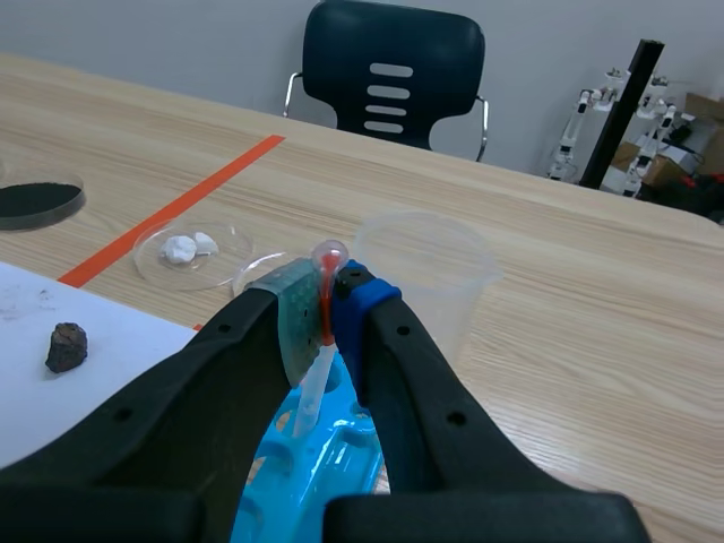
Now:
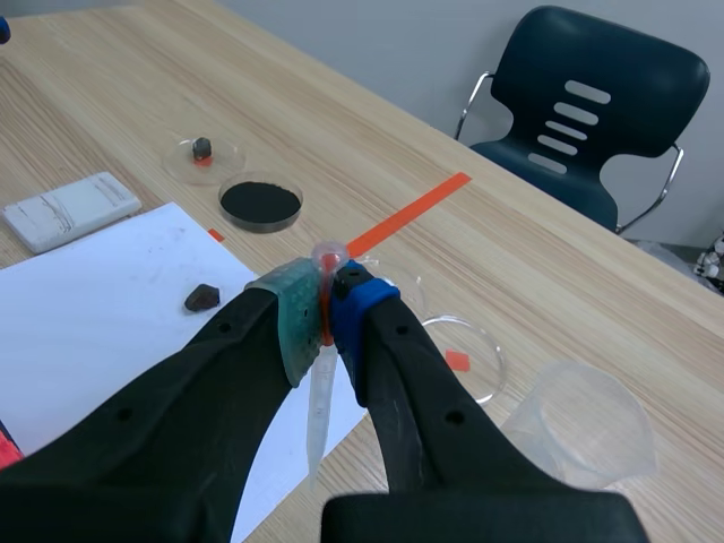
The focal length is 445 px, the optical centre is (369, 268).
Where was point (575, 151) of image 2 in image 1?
[401, 128]
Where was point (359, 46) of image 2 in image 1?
[161, 80]
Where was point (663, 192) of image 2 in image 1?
[483, 140]
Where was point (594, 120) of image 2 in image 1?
[406, 94]
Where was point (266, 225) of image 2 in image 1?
[42, 221]
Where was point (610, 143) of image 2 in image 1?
[427, 111]
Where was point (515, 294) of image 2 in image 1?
[350, 218]
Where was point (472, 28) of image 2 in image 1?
[269, 38]
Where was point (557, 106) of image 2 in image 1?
[370, 90]
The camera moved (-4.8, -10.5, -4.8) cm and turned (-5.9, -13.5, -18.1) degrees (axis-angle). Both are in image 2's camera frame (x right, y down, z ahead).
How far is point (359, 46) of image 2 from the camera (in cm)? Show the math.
In image 1: (161, 80)
Lens distortion: small
Corrected for the turn = (161, 80) rotated by (5.9, 13.5, 18.1) degrees = (342, -2)
Parallax in y = -2 - 46 = -48 px
Pixels from centre = -2 - 268 = -270 px
Depth = (focal length · move down - pixels from centre · move ahead) / parallax = (445 · (-10.5) - (-270) · (-4.8)) / (-48) = (-4672.5 - 1296) / (-48) = -5968.5 / (-48) = 124.3 cm
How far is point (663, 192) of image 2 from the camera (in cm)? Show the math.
In image 1: (483, 140)
Lens distortion: small
Corrected for the turn = (483, 140) rotated by (5.9, 13.5, 18.1) degrees = (658, 139)
Parallax in y = 139 - 192 = -53 px
Pixels from centre = 139 - 268 = -129 px
Depth = (focal length · move down - pixels from centre · move ahead) / parallax = (445 · (-10.5) - (-129) · (-4.8)) / (-53) = (-4672.5 - 619.2) / (-53) = -5291.7 / (-53) = 99.8 cm
